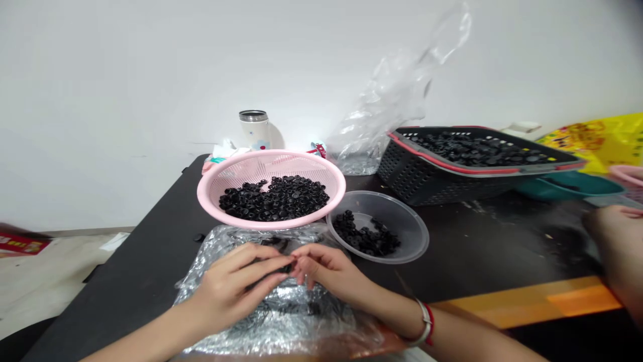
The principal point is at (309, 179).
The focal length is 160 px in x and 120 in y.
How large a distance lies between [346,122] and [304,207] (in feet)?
0.96

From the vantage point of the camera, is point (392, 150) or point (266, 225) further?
point (392, 150)

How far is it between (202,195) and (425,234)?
15.30 inches

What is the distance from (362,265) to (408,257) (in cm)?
8.2

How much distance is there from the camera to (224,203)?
0.31m

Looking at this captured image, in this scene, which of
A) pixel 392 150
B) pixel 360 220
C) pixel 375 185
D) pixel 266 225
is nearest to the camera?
pixel 266 225

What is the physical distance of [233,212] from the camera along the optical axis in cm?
28.6

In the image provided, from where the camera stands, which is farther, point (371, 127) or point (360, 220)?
point (371, 127)

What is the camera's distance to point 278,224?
0.25 metres

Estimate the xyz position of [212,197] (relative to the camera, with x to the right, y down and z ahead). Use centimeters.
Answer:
(-18.5, 4.5, 30.2)

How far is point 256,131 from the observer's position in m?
0.43

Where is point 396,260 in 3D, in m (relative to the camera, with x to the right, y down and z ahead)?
(0.122, 0.151, 0.222)

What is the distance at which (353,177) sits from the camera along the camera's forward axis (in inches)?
19.85

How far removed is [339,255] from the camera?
209 mm

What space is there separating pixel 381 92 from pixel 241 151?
1.314 ft

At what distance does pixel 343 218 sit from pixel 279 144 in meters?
0.39

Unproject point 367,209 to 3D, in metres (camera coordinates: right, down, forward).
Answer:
(0.141, 0.094, 0.384)

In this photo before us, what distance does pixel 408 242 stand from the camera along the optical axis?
275 mm

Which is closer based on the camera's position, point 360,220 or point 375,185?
point 360,220

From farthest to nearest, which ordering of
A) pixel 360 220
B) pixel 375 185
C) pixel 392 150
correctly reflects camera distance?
pixel 375 185
pixel 392 150
pixel 360 220

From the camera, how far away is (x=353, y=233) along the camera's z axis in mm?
308

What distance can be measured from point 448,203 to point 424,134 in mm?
260

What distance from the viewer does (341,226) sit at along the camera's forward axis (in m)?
0.32
